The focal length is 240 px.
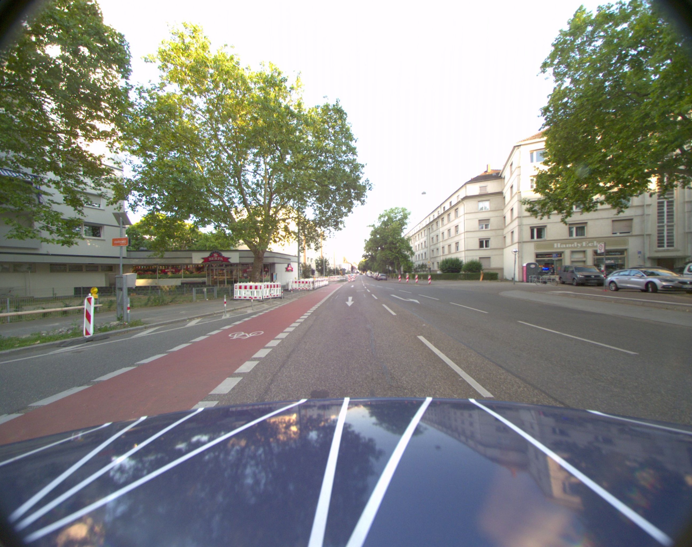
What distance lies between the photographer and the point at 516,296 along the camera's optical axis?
585 inches

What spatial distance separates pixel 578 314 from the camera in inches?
361

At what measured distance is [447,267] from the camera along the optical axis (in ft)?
122

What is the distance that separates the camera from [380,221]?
55.6 metres

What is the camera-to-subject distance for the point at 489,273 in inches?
1228

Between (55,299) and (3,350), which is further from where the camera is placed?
(55,299)

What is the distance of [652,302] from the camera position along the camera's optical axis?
10.8m

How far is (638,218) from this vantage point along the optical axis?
987 inches

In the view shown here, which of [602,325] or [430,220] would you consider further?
[430,220]

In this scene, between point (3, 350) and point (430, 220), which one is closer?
point (3, 350)

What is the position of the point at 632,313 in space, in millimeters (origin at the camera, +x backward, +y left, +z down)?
(-9340, -10977, 1412)

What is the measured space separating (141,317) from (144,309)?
3016mm

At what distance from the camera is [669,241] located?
80.2 ft

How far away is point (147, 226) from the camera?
1794 centimetres

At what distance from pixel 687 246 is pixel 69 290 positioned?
186ft

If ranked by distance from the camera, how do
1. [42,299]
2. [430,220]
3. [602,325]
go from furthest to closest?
[430,220], [42,299], [602,325]

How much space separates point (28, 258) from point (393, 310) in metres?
25.5

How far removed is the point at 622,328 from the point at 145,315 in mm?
17438

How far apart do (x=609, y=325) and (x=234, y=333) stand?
37.3ft

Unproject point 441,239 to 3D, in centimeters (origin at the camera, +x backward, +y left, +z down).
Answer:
(-5182, -2020, -782)

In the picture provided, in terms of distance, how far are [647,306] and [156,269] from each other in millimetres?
35787

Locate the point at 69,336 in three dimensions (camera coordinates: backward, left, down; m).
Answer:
(-6.97, 7.97, 1.71)

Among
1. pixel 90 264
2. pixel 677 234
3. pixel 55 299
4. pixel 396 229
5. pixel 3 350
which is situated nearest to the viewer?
pixel 3 350
